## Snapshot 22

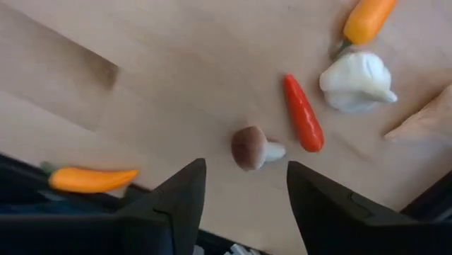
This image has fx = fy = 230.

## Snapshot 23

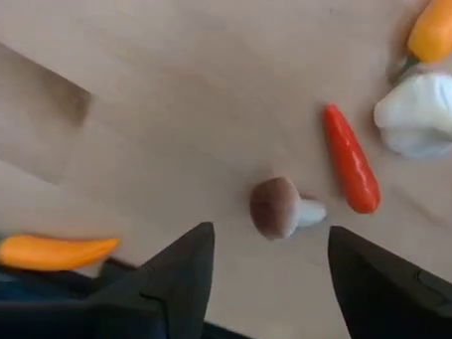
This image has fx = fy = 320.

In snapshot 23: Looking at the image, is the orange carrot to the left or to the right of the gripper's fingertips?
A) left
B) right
B
